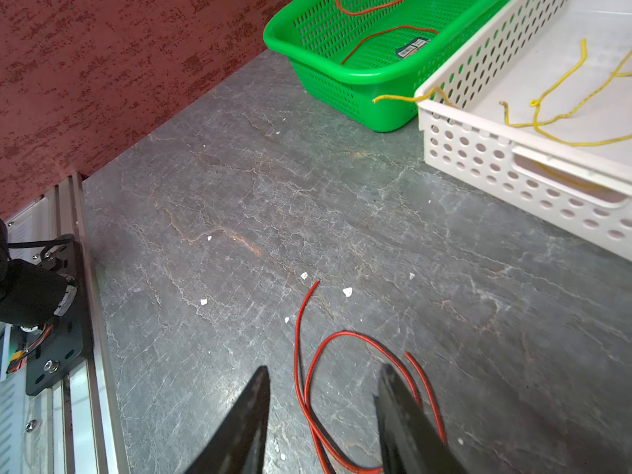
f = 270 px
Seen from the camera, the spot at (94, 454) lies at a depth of 0.25 m.
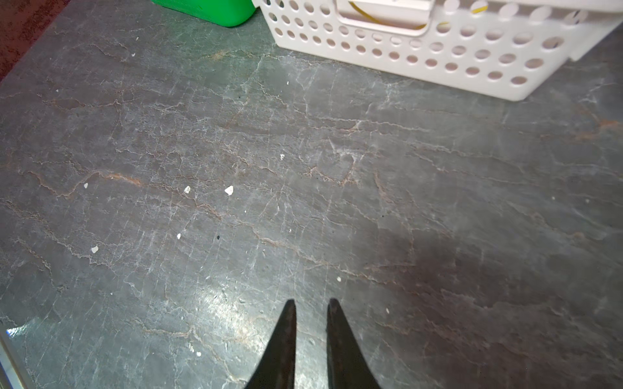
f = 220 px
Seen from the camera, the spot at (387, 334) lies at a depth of 0.15 m.
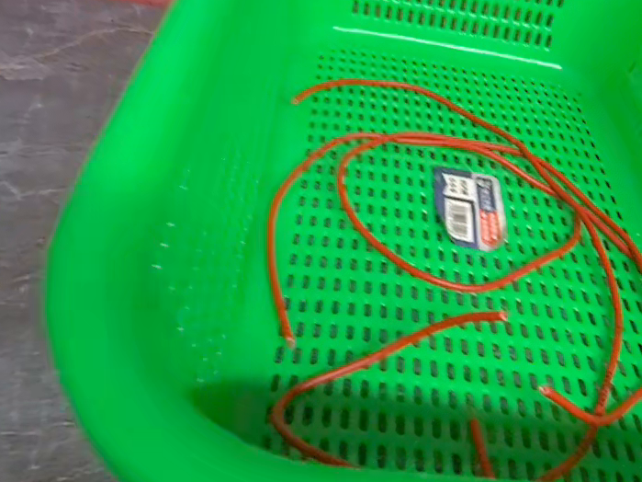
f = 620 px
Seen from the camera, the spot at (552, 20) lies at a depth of 0.39 m.
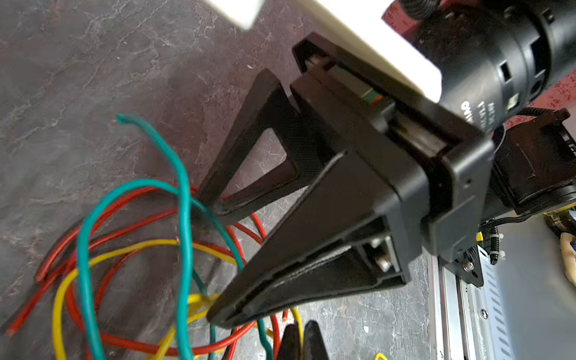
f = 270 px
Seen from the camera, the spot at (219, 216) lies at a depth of 0.15 m.
